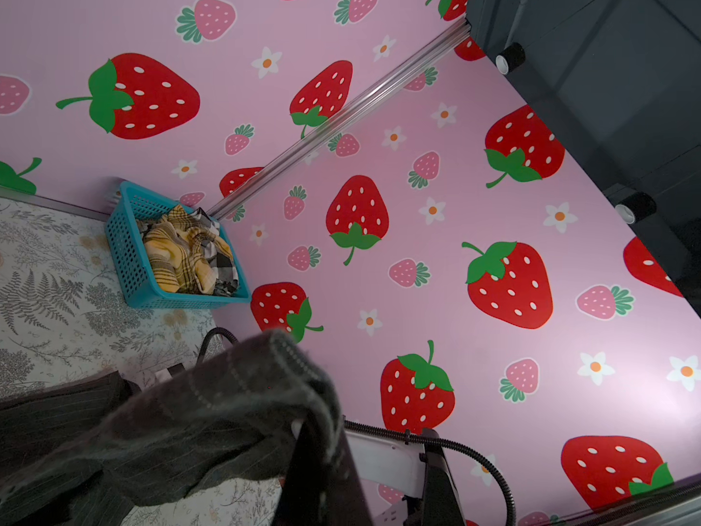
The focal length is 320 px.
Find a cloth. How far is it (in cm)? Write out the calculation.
Pixel: (189, 255)
Edge pixels: (173, 209), (203, 293)
Apparent size = sqrt((203 - 173)^2 + (293 - 209)^2) = 89 px
Physical size ≈ 21.6 cm
Depth = focal length * physical size / apparent size = 320 * 21.6 / 89 = 77.7 cm
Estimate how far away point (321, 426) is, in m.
0.087
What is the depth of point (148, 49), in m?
0.511
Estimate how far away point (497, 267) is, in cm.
73.5
